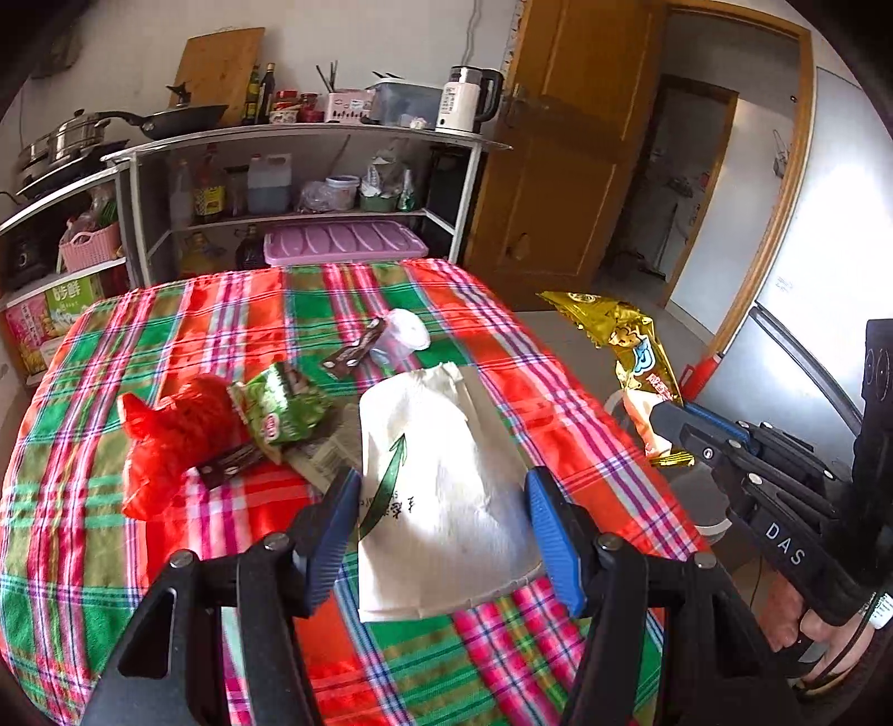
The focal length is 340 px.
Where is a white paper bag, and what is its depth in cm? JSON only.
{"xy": [441, 475], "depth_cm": 10.3}
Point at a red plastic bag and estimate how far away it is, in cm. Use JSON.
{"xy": [168, 442], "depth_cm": 14.4}
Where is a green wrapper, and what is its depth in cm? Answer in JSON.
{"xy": [285, 408], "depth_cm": 19.4}
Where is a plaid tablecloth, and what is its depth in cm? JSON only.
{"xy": [558, 402], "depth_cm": 30.2}
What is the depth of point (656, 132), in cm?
191.8
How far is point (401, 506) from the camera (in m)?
0.101
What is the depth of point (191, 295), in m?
0.326
